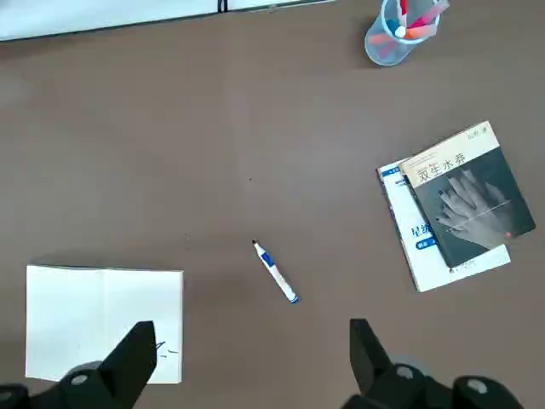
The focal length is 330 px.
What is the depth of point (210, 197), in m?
0.60
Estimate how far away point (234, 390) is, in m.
0.61
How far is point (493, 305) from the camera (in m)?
0.61
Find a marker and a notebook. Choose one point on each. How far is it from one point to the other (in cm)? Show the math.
Marker: pixel (274, 273), depth: about 59.8 cm
Notebook: pixel (105, 322), depth: about 60.0 cm
Difference across the image: about 32.4 cm
Depth difference = 60.0 - 59.8 = 0.2 cm
Distance = sqrt(difference across the image^2 + depth difference^2) = sqrt(32.4^2 + 0.2^2) = 32.4 cm
